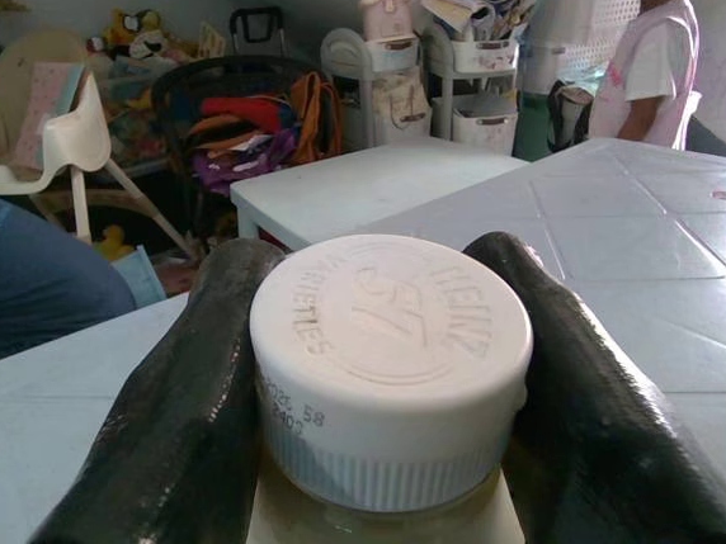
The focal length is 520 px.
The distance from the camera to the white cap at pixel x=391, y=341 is 6.2 centimeters.
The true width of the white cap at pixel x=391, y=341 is 3.1 centimeters.
